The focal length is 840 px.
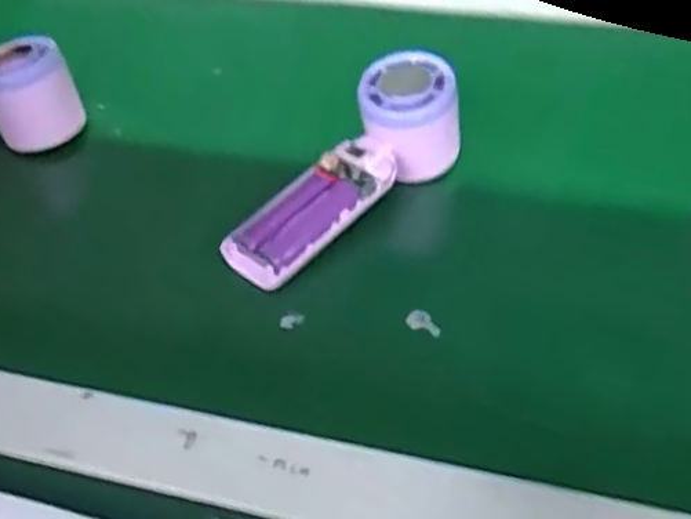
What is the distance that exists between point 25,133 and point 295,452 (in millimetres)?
304

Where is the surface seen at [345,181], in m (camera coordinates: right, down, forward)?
(0.000, -0.043, 0.468)

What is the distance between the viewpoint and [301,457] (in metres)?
0.363

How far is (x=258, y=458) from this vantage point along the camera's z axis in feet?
1.199

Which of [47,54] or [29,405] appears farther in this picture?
[47,54]

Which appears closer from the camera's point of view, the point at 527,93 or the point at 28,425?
the point at 28,425

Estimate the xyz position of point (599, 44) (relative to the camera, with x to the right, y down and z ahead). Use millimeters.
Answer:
(195, -165, 649)

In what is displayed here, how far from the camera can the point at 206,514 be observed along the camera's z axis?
34.9 centimetres

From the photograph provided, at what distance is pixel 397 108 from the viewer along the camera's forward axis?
18.76 inches

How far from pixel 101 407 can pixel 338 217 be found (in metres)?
0.157

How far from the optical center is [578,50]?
653 mm

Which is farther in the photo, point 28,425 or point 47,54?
point 47,54

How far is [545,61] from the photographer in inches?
25.99

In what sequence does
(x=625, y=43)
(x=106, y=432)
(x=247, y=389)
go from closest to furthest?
1. (x=106, y=432)
2. (x=247, y=389)
3. (x=625, y=43)

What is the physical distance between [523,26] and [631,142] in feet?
0.403

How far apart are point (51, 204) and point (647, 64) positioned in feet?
1.475

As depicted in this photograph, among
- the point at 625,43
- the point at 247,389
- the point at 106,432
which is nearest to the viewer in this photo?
the point at 106,432

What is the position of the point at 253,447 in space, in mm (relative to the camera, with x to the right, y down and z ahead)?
(-40, 82, 367)

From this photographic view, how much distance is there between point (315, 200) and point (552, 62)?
0.294 meters

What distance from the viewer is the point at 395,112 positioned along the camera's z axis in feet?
1.560

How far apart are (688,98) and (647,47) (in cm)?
5.0

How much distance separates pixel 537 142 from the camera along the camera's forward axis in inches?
26.42

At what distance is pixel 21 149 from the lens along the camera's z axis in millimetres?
554
